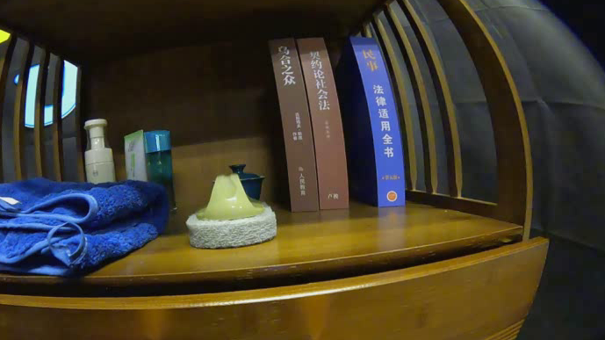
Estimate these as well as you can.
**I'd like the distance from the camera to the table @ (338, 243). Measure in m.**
0.194 m

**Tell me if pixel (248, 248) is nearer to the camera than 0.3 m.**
Yes

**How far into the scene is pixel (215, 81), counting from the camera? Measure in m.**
0.497 m

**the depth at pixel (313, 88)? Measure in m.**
0.361 m

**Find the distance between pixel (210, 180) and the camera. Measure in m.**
0.490 m

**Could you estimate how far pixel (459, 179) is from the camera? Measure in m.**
0.305 m

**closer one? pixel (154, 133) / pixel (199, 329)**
Pixel (199, 329)

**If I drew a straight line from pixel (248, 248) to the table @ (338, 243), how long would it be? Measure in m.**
0.065 m

